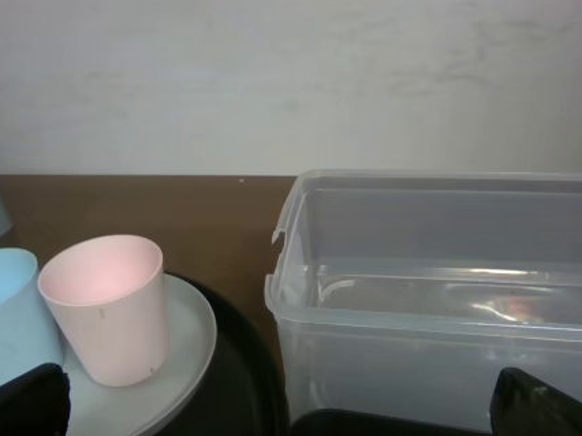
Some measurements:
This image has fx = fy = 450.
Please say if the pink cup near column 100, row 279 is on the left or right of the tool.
Left.
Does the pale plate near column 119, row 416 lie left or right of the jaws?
Left.
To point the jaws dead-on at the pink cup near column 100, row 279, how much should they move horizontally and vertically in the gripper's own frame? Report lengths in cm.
Left: 11.6 cm, down: 8.0 cm.
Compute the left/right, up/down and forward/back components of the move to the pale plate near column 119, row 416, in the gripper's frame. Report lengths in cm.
Left: 10.3 cm, down: 16.0 cm, forward: 13.7 cm.
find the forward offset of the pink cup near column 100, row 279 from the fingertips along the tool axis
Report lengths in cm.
17.4 cm.
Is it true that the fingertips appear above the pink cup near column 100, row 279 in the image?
No.
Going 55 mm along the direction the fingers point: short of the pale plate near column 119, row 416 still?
Yes.
